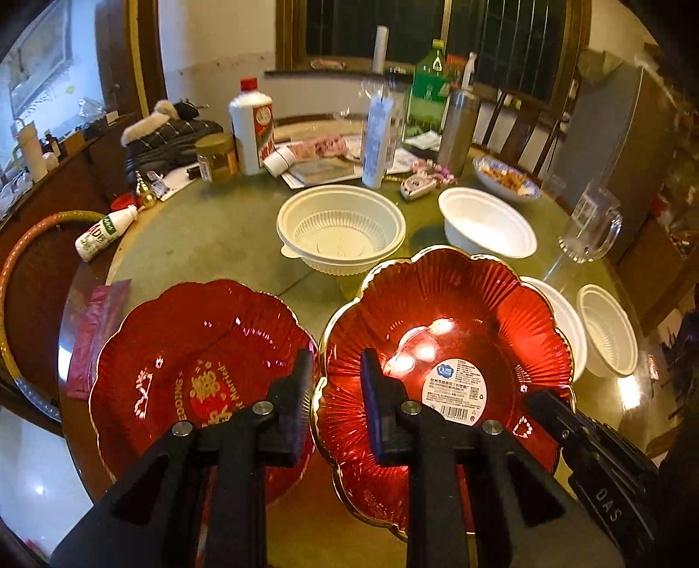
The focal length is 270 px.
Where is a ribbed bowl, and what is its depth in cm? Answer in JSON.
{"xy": [341, 231], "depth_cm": 35.6}
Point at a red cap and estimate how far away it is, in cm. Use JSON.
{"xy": [249, 84], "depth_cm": 34.6}
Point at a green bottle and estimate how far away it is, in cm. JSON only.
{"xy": [430, 88], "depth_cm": 53.5}
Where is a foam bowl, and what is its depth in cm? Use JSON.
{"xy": [485, 227], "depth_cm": 36.8}
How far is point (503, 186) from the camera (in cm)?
45.4
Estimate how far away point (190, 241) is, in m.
0.364
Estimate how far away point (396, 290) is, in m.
0.151
